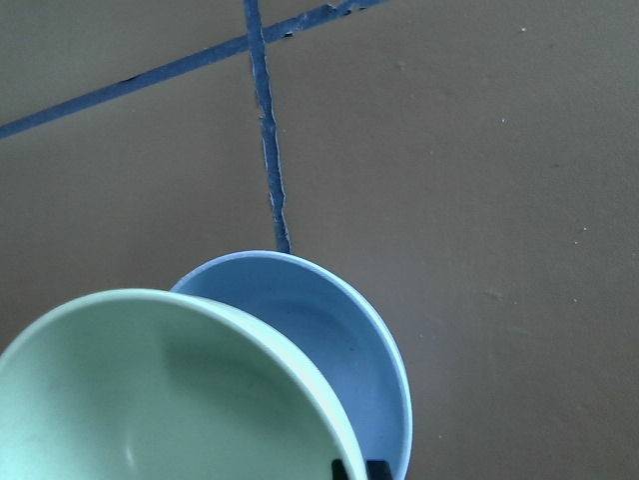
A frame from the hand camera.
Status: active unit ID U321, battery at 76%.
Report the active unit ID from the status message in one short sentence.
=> The active unit ID is U321.
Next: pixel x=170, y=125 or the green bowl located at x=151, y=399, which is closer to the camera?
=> The green bowl located at x=151, y=399.
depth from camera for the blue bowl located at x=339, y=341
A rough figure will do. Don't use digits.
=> Twenty-four centimetres.
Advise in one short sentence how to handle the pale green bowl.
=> Grip it gently by the rim and keep it level so that it doesn't tip.
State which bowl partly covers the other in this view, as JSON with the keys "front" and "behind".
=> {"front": "pale green bowl", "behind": "blue bowl"}
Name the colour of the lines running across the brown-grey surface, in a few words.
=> Dark blue
